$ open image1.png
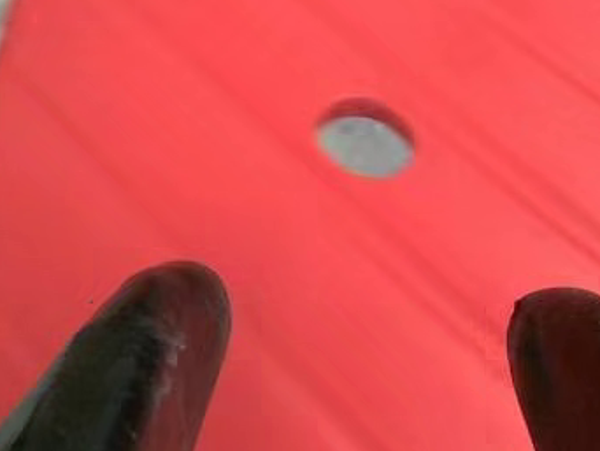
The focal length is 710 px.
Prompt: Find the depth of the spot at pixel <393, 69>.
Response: About 256 mm

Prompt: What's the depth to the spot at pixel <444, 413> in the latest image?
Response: About 194 mm

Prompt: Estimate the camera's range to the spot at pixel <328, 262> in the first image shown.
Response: About 216 mm

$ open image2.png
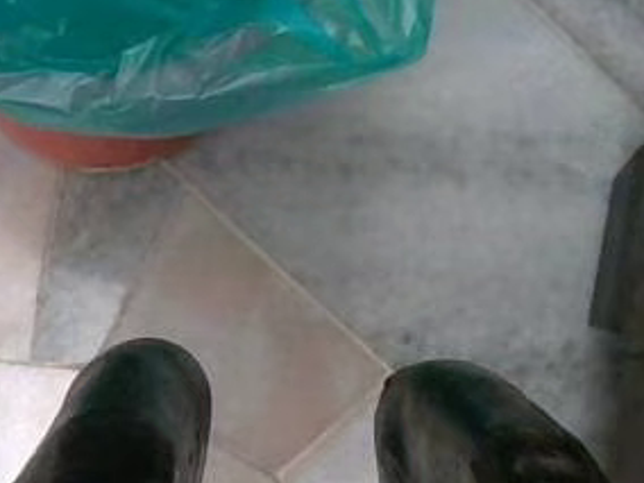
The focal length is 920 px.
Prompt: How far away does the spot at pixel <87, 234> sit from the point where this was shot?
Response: About 655 mm

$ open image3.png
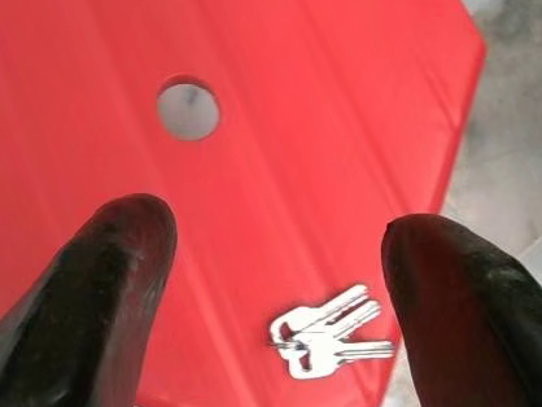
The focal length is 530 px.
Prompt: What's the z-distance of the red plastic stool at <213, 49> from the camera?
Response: About 261 mm

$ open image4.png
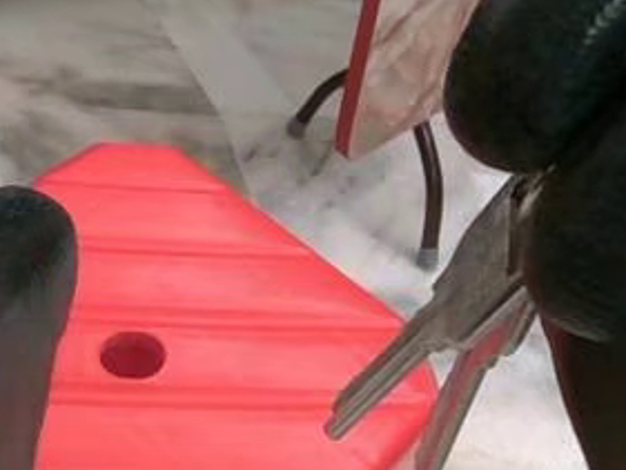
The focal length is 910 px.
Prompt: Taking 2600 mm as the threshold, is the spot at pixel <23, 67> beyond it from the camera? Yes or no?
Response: No

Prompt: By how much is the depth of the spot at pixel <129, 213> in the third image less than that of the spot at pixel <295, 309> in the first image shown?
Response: 124 mm

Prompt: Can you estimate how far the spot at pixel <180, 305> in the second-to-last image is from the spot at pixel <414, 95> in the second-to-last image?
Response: About 159 mm

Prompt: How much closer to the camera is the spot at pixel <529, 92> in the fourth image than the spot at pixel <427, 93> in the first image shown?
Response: 173 mm

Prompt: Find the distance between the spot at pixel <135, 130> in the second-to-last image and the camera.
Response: About 245 mm

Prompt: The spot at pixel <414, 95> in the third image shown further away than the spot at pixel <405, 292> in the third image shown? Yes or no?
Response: Yes

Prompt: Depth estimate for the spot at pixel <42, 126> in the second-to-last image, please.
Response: About 237 mm

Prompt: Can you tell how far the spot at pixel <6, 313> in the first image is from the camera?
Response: About 205 mm

